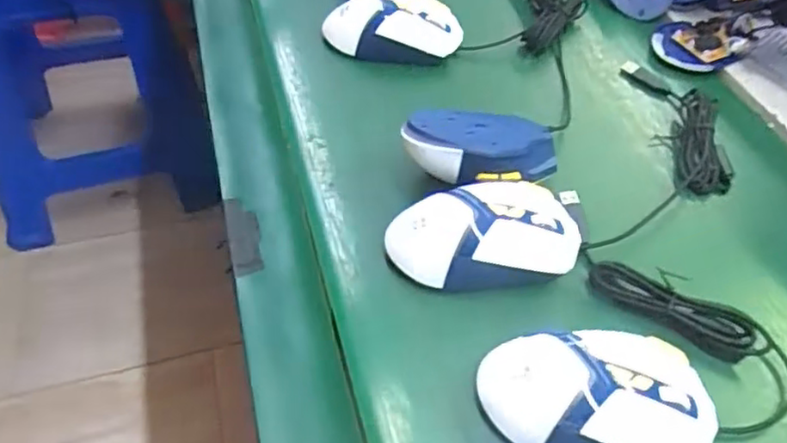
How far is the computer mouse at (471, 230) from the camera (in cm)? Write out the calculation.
Edge pixels: (384, 251), (580, 230)
Real size ≈ 12.9 cm
Size in the image = √((580 - 384)² + (251 - 230)²) = 197 px
Focal length ≈ 660 px
Depth = focal length · real size / size in the image = 660 · 12.9 / 197 = 43.2 cm
